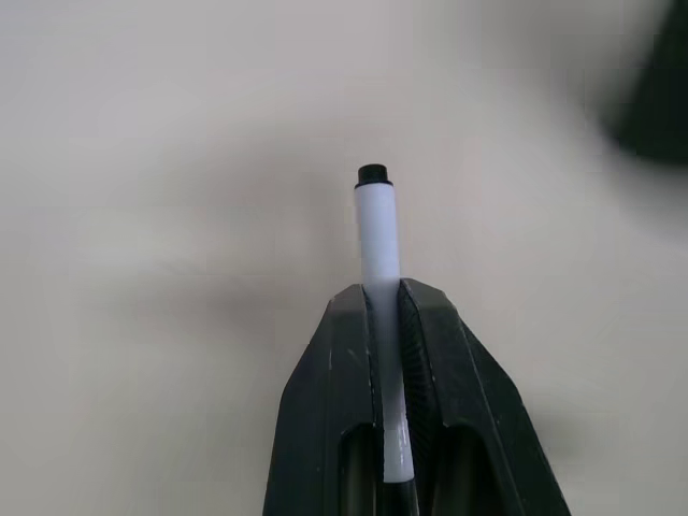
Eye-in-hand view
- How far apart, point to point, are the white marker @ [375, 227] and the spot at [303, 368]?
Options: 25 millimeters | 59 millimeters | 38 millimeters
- 38 millimeters
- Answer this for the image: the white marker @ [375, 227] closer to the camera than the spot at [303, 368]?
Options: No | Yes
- No
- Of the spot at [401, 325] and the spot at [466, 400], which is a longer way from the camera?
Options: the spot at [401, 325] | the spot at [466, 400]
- the spot at [401, 325]
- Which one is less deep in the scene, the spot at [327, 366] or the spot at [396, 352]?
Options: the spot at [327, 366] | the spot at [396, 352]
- the spot at [327, 366]
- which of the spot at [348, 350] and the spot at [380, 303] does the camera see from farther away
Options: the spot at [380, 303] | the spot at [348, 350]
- the spot at [380, 303]
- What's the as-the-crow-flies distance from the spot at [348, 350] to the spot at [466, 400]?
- 19 millimeters
